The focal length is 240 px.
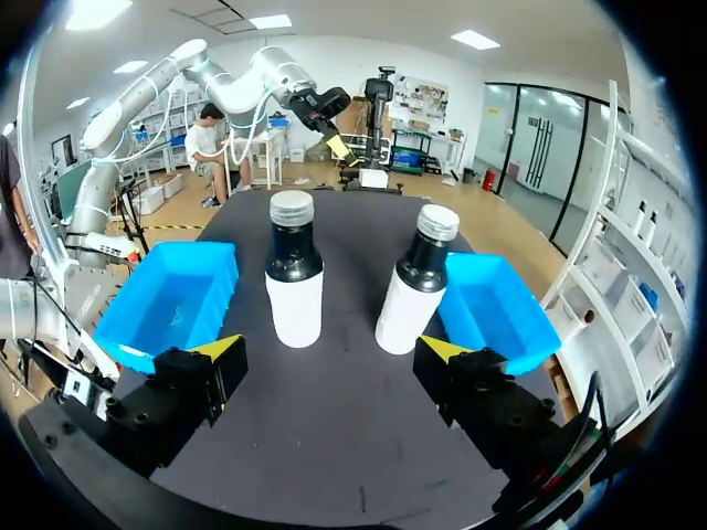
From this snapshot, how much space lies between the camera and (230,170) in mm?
2309

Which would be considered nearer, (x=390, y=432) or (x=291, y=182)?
(x=390, y=432)

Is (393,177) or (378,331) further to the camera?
(393,177)

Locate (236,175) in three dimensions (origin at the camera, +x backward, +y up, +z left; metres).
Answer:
(-2.438, 0.982, 1.216)

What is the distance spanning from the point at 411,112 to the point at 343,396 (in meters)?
4.616

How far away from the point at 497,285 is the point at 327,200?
0.512m

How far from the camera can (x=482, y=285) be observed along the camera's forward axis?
0.412 meters

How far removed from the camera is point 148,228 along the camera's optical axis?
6.095 ft

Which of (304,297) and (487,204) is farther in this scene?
(487,204)

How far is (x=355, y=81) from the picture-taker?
3231 mm

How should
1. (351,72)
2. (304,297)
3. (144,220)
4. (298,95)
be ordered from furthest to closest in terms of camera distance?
(351,72) → (144,220) → (298,95) → (304,297)

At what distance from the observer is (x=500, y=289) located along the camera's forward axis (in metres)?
0.379

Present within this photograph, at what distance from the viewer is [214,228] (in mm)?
517

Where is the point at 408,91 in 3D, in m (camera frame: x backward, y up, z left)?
(-3.340, 3.066, -1.239)

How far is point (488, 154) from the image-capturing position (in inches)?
139.52

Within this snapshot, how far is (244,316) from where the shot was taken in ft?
1.067

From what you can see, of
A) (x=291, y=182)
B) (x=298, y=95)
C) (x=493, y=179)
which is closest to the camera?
(x=298, y=95)

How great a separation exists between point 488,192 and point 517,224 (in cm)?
117.0

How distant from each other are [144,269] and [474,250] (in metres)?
2.341

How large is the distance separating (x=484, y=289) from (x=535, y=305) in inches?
4.91

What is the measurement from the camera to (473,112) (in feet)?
11.335

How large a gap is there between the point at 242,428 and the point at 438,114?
491.3 cm

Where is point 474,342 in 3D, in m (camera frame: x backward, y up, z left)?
(-0.248, -0.108, -0.171)
